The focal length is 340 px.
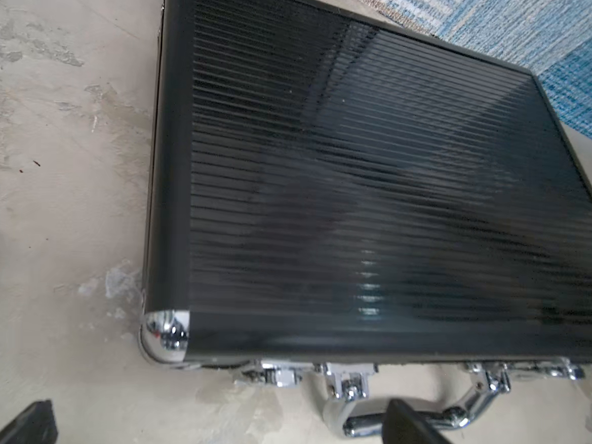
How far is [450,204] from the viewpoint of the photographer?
217 millimetres

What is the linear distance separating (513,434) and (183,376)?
0.217 metres

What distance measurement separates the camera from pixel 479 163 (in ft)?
0.802

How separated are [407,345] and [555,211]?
0.512 ft

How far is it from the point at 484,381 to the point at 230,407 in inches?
5.58

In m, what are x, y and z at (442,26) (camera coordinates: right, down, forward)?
(0.154, -0.203, 0.423)

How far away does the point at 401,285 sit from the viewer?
175 millimetres

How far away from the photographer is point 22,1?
0.187 m

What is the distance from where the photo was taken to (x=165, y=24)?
172 mm

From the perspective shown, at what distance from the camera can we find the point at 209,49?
6.84 inches

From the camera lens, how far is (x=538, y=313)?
0.211 m

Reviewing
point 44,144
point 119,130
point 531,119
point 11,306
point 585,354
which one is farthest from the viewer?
point 531,119

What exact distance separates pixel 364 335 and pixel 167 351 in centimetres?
8.2

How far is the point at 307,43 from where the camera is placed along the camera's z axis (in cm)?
21.4

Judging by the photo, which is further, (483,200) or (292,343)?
(483,200)

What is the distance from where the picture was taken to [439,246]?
19.8 centimetres

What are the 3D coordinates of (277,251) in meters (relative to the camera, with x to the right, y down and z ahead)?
(-0.010, 0.012, 0.149)

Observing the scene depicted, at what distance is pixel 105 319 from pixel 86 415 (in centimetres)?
4.0

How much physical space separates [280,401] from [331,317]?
0.067 meters

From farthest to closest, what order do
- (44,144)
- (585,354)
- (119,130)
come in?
(585,354)
(119,130)
(44,144)

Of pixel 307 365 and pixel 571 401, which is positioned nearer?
pixel 307 365

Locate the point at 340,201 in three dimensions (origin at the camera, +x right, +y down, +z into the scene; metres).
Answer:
(0.019, -0.010, 0.178)

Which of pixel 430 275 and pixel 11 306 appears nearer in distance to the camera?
pixel 11 306
